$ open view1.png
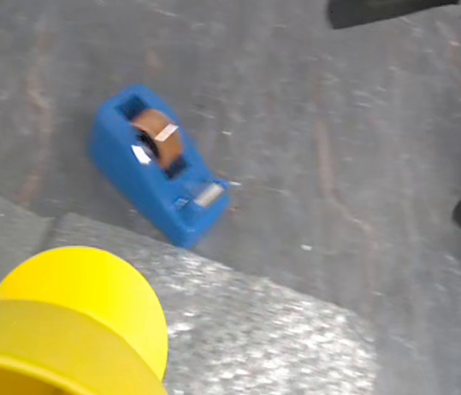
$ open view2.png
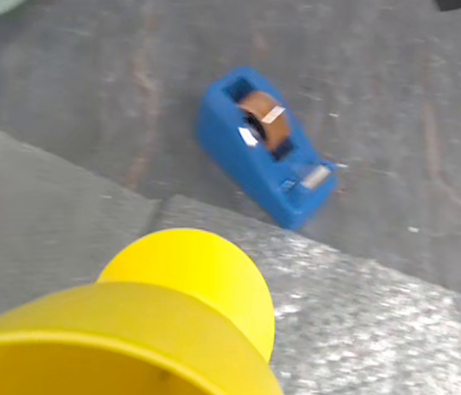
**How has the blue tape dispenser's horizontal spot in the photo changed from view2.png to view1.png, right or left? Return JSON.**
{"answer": "left"}

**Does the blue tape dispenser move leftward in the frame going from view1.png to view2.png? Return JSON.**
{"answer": "no"}

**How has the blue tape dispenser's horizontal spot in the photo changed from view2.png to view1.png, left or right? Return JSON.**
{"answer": "left"}

